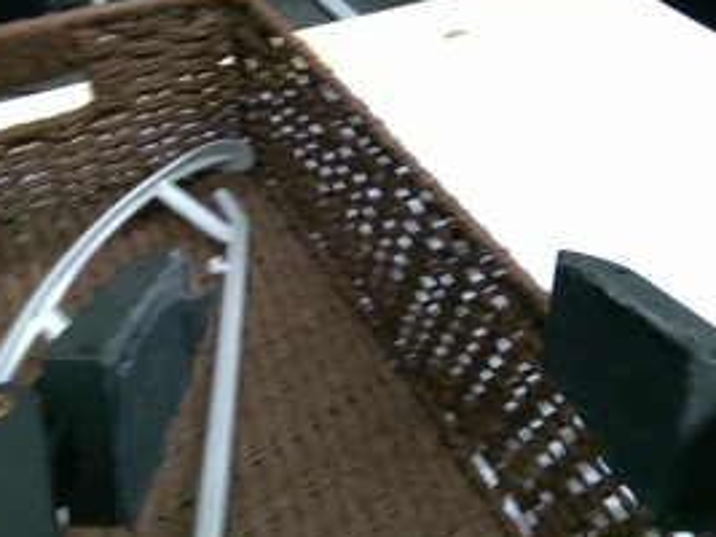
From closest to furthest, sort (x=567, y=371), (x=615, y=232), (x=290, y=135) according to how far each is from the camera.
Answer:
(x=567, y=371) < (x=290, y=135) < (x=615, y=232)

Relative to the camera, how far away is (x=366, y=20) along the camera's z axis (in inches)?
23.31

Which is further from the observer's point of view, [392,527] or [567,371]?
[392,527]

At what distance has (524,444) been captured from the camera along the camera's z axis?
24.5cm

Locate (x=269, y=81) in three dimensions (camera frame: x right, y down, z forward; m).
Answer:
(-0.049, -0.102, 0.312)

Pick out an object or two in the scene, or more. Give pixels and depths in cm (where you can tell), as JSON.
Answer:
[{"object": "basket floor", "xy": [341, 465], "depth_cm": 27.3}, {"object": "hanger", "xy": [226, 358]}, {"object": "white tabletop", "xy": [661, 159], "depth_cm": 48.5}]

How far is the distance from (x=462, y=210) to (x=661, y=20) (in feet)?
1.85

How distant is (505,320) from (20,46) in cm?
24.7

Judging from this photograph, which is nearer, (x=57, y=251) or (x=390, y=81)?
(x=57, y=251)

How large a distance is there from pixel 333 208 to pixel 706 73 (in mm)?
477

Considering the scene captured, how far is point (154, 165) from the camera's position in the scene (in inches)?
13.85

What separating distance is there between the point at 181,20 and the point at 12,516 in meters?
0.30

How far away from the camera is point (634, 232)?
0.42 metres

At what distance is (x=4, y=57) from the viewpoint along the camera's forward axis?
25.4 cm

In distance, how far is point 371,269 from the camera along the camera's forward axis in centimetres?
29.9

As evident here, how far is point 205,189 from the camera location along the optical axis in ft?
1.19

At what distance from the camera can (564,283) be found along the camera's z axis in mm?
99

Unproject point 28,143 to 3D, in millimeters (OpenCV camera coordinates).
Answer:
(-174, -66, 292)
